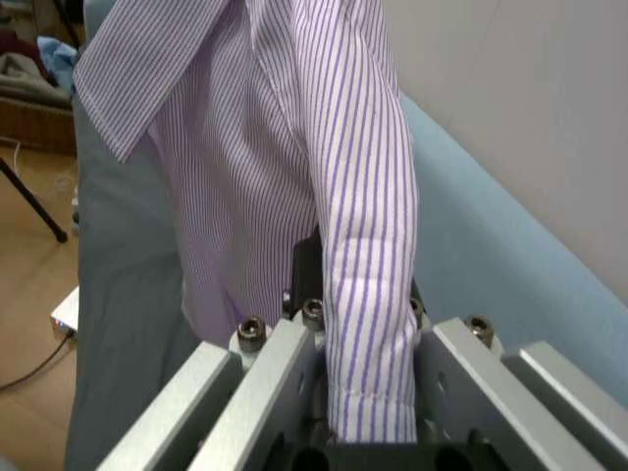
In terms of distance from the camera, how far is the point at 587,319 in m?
0.457

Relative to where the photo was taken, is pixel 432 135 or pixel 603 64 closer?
pixel 603 64

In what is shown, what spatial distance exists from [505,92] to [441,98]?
14.3 cm

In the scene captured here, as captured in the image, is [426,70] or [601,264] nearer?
[601,264]

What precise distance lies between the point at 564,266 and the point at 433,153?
0.861ft

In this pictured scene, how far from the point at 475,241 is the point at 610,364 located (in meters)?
0.217

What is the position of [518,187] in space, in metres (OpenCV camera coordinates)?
(0.379, -0.068, 0.576)

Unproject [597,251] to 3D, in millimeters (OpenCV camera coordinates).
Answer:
(442, 16, 486)

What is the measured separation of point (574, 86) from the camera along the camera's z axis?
489 millimetres

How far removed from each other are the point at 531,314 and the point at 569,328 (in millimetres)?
48

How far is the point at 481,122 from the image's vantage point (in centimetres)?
62.8

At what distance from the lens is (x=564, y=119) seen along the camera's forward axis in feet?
1.657

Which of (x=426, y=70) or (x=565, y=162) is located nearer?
(x=565, y=162)

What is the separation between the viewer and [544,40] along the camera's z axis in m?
0.518

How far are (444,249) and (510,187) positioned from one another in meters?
0.146

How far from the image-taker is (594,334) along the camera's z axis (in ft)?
1.469

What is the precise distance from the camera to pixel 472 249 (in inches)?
22.34

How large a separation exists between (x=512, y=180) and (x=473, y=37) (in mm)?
226

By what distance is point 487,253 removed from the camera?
550mm

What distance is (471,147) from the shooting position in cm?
64.9

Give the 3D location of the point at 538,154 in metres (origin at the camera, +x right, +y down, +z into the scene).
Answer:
(0.392, -0.108, 0.544)
